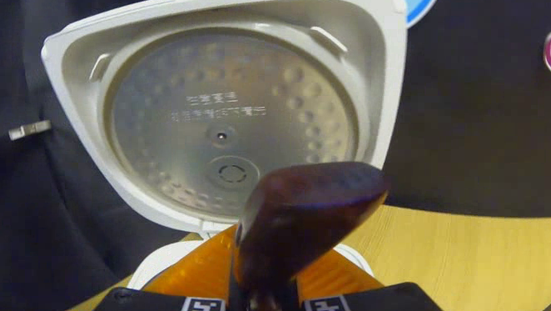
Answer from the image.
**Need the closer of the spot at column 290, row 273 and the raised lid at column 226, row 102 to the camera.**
the spot at column 290, row 273

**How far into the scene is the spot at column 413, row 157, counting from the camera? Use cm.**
~32.1 cm

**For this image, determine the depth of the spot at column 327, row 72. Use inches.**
~5.6 in

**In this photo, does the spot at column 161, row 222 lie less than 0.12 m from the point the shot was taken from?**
no

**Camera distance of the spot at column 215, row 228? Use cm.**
~25.2 cm

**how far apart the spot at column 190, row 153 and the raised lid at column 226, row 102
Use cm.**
~5.8 cm

